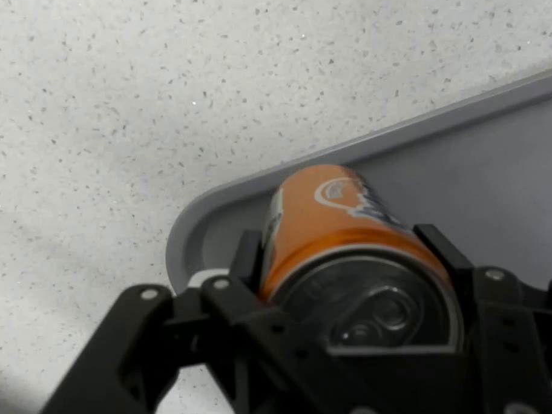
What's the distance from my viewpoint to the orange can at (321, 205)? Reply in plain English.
Its depth is about 152 millimeters.

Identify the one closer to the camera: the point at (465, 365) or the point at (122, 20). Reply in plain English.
The point at (465, 365) is nearer.

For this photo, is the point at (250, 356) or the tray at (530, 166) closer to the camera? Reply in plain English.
The point at (250, 356) is closer.

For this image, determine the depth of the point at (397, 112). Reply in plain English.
Roughly 244 millimeters.

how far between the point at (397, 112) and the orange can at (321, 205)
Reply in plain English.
Straight line: 116 millimeters.

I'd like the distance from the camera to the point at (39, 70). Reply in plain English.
Approximately 234 millimeters.

